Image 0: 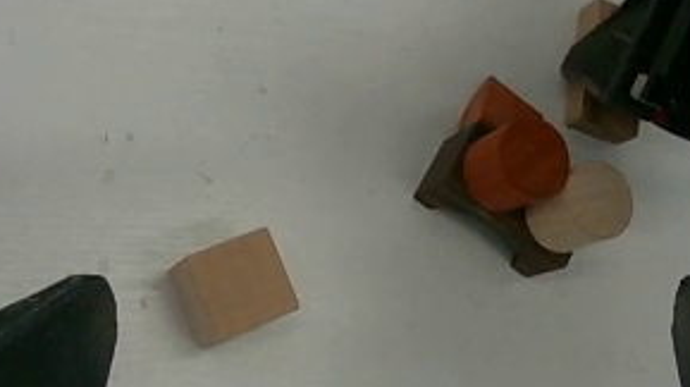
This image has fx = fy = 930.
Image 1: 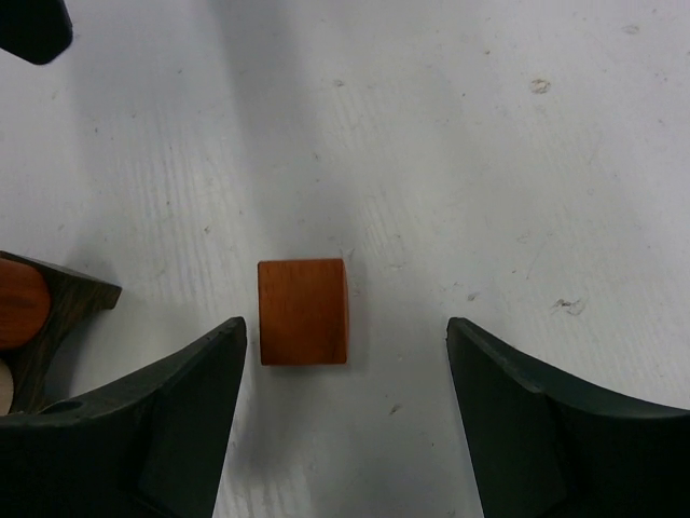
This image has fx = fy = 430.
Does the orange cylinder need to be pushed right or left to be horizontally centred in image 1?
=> right
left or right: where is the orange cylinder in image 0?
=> right
